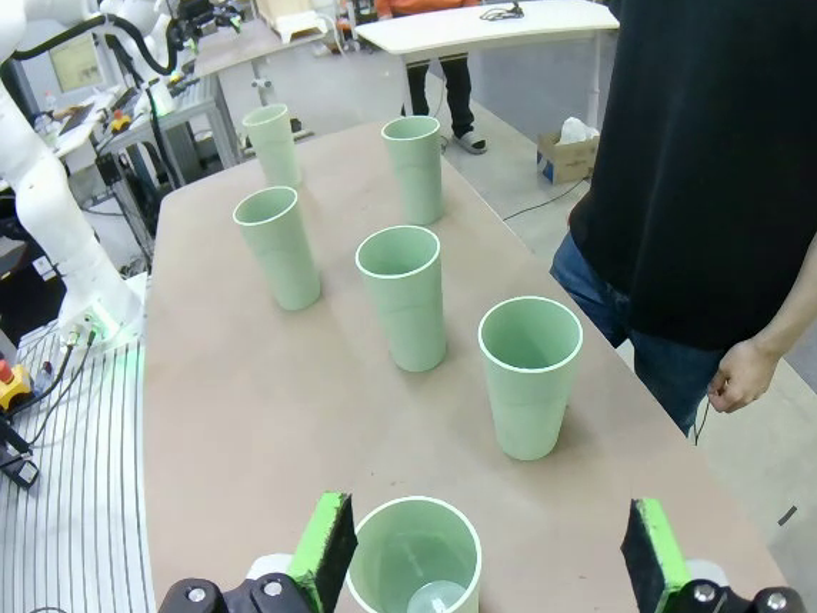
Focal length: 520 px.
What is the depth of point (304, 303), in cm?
75.7
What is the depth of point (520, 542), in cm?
45.8
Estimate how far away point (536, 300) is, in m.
0.475
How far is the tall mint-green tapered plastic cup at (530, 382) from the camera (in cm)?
50.4
